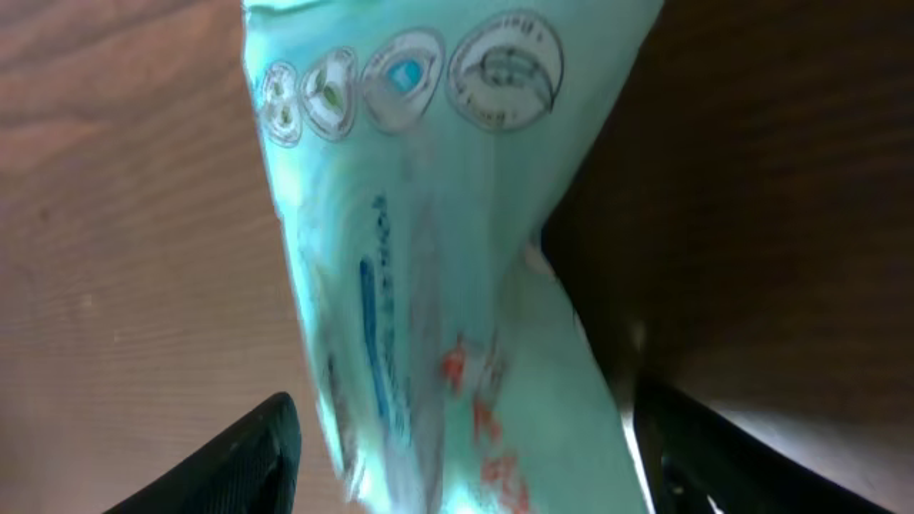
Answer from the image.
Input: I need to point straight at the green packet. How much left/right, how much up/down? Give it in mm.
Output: 3 left, 64 up
